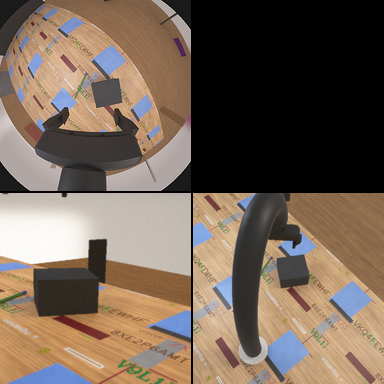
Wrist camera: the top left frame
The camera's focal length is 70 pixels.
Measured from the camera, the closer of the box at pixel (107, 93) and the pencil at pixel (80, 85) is the box.
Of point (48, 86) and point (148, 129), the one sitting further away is point (148, 129).
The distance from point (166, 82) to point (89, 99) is 1963mm.
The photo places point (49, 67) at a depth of 292mm.
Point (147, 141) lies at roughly 394mm from the camera.
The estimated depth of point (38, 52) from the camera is 269mm.
